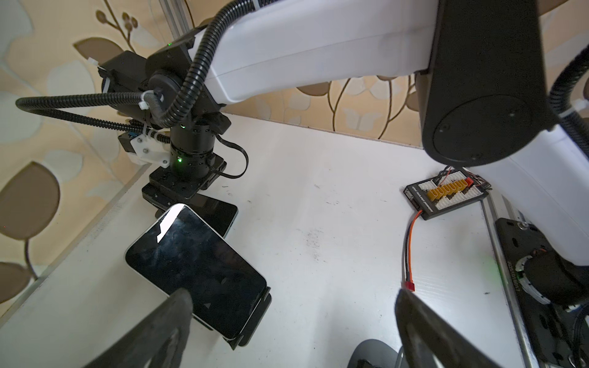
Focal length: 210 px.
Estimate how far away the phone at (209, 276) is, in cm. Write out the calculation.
True span ~ 14.3 cm
Edges: (149, 228), (253, 311)
Span in the image = sqrt((253 - 149)**2 + (311 - 228)**2) = 133 px
Distance = focal length * true span / span in the image = 210 * 14.3 / 133 = 22.6 cm
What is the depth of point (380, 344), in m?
0.272
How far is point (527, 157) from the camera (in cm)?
14.7
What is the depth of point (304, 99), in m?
0.562
